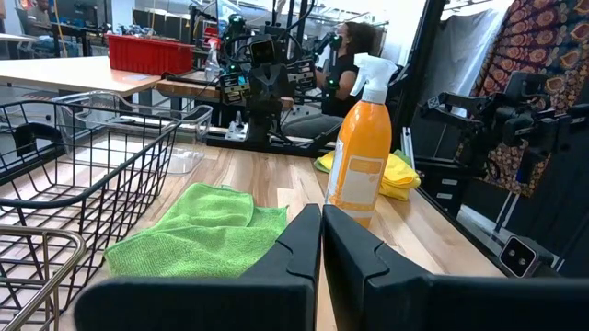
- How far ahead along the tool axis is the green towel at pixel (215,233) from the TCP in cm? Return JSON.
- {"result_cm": 22.2}
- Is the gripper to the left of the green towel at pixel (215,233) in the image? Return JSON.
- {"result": false}
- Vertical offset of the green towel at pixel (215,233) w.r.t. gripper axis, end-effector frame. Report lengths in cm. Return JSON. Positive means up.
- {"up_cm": -14.6}
